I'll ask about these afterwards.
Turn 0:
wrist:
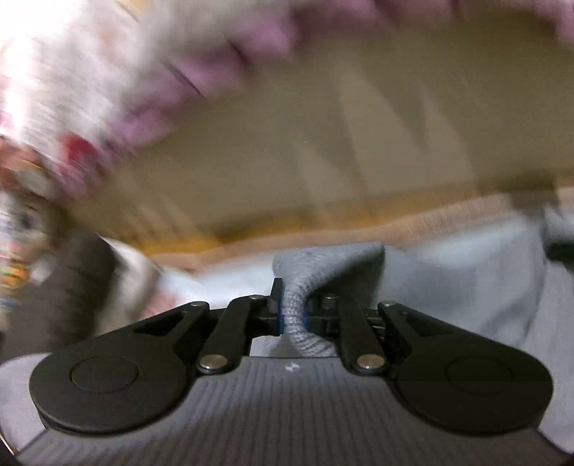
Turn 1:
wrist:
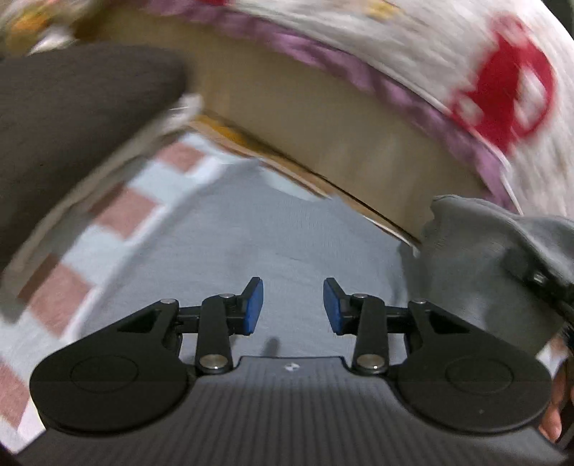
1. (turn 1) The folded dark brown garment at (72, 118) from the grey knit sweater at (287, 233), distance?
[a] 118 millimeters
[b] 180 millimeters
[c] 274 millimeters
[c]
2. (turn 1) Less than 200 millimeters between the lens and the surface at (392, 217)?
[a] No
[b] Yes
[a]
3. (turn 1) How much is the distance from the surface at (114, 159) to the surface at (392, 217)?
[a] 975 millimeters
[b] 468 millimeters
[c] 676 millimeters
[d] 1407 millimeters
[b]
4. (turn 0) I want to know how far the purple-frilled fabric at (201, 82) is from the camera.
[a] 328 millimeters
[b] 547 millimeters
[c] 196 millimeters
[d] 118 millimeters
[c]
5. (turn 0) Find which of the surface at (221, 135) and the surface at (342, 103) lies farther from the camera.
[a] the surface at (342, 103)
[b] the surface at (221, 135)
[b]
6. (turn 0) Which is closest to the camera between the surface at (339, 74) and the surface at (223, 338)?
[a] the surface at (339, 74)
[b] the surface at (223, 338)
[b]
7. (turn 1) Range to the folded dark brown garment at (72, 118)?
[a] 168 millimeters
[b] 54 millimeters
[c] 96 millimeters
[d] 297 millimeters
[a]
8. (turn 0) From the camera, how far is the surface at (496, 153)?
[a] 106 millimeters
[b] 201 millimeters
[b]
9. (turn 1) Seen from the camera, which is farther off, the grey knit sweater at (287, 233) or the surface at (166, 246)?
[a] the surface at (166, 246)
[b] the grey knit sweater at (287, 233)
[b]
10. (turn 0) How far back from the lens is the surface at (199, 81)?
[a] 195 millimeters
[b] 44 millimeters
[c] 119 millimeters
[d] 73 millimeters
[a]
